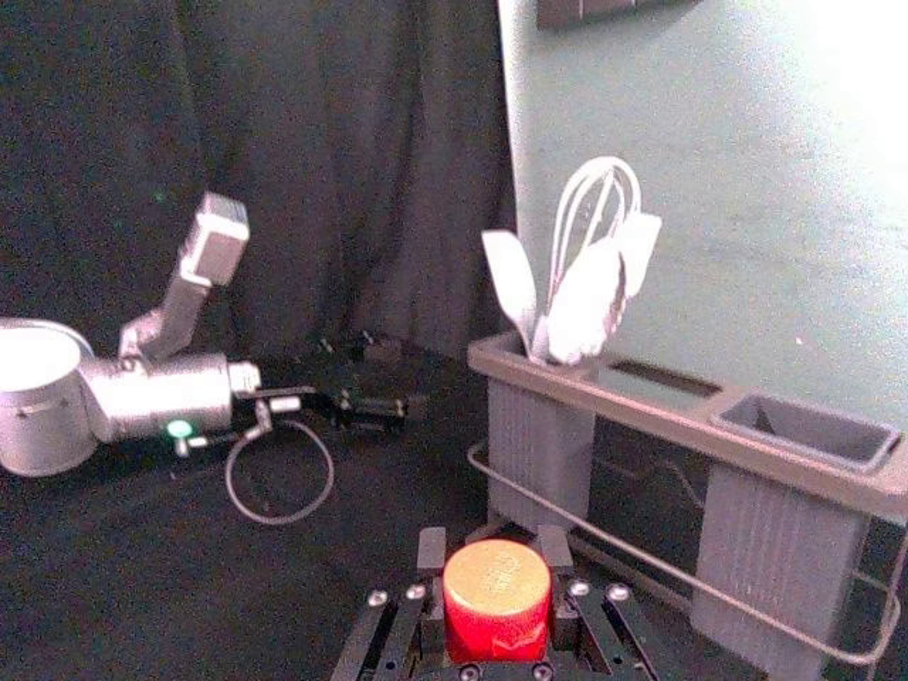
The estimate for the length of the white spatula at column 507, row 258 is 8 centimetres.
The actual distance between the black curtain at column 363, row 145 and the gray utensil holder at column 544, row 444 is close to 69 centimetres.
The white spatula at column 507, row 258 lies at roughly 37 centimetres from the camera.
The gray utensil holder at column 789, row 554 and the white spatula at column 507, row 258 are 22 centimetres apart.
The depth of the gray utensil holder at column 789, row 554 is 24 centimetres.
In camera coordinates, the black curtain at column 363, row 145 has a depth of 89 centimetres.
